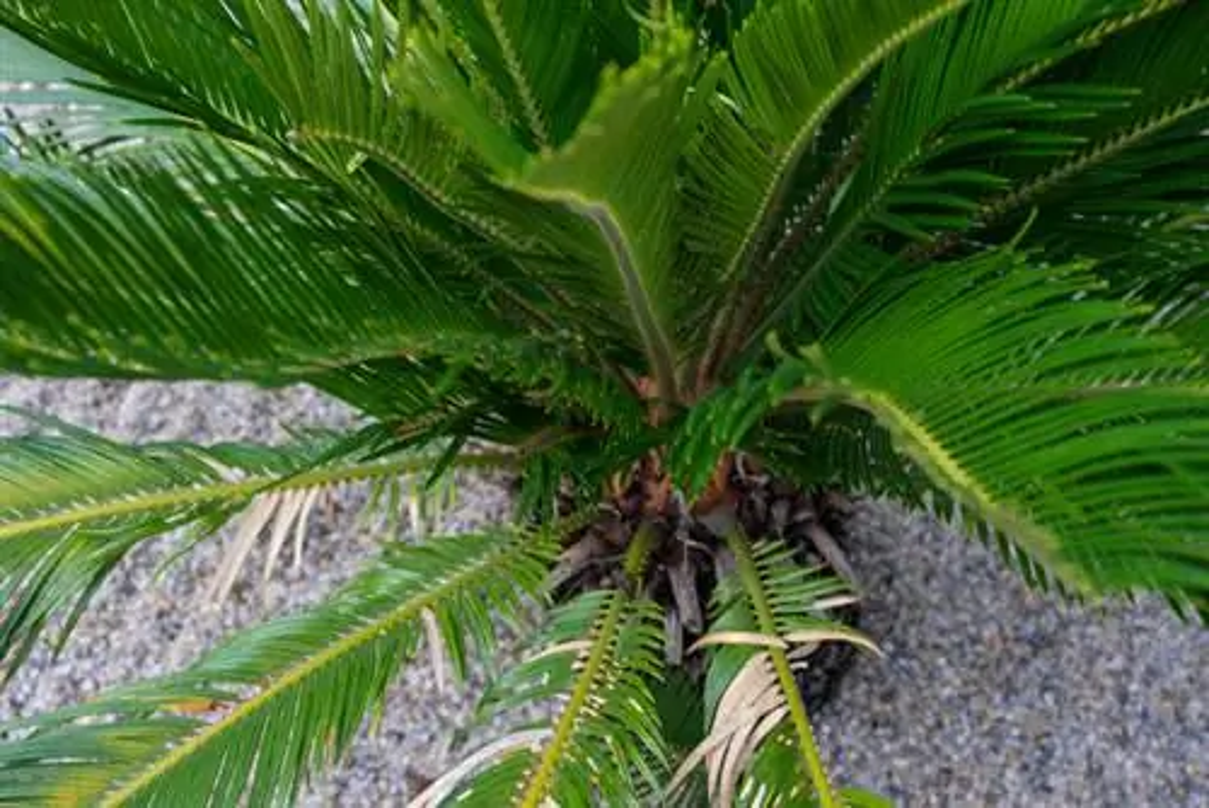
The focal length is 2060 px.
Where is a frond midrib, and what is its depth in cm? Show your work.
Pixel: (949, 472)
Opposite edges: (818, 381), (1091, 586)
Size in the image = √((1091 − 818)² + (586 − 381)²) = 341 px
Physical size ≈ 31.0 cm
Depth = focal length × physical size ÷ size in the image = 2060 × 31.0 ÷ 341 = 187.3 cm
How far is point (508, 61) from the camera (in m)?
2.279
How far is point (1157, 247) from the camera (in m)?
2.476
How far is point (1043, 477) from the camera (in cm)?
183.0
